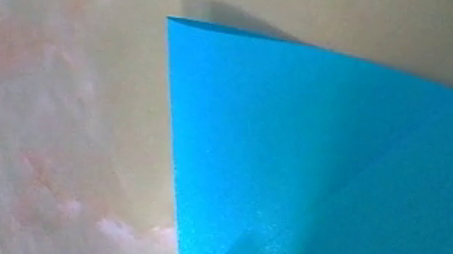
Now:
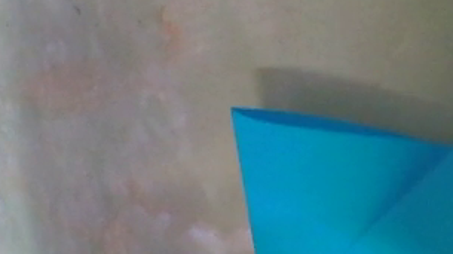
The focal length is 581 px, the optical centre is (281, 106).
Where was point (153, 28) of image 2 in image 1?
out of view
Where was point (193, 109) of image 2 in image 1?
[103, 73]
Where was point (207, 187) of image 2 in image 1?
[119, 172]
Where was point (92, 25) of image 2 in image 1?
out of view
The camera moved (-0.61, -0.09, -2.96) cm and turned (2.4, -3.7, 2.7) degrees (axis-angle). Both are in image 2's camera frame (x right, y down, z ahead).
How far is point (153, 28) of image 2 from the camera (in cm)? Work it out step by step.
Same point in image 1: out of view, so can't triangulate
Estimated depth ≈ 15.4 cm
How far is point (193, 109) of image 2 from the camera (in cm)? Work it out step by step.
Same point in image 1: (103, 73)
Lens distortion: small
Corrected for the turn = (103, 73) rotated by (-2.4, 3.7, -2.7) degrees = (143, 105)
Parallax in x = 143 - 193 = -50 px
Pixels from centre = 143 - 281 = -138 px
Depth = (focal length × move right - pixels from centre × move ahead) / parallax = (581 × (-0.61) - (-138) × (-2.96)) / (-50) = (-354.41 - 408.48) / (-50) = -762.89 / (-50) = 15.3 cm
